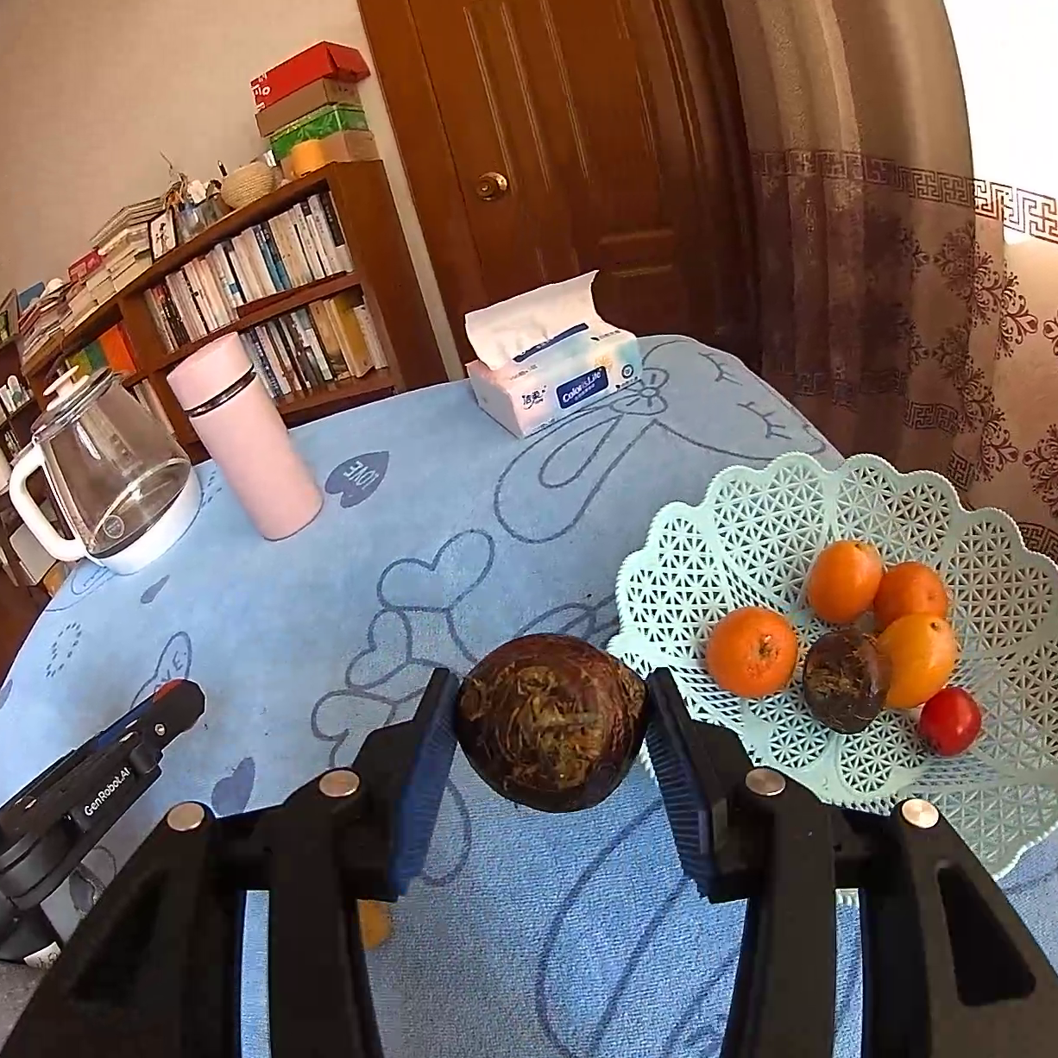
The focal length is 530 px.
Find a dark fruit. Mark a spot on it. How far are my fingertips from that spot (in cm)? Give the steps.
Where the fingertips would meet: pixel (551, 696), depth ≈ 12.9 cm
Dark fruit: pixel (551, 733), depth ≈ 10.0 cm
Ahead = object depth − fingertip depth = 10.0 − 12.9 = -2.9 cm
Right of the fingertips ≈ 0.0 cm
Down from the fingertips ≈ 0.0 cm
Distance = √(ahead² + right² + down²) = √((-2.9)² + 0.0² + 0.0²) = 2.9 cm
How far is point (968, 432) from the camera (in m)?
0.540
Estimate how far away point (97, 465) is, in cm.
36.6
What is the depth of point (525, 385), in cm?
38.8
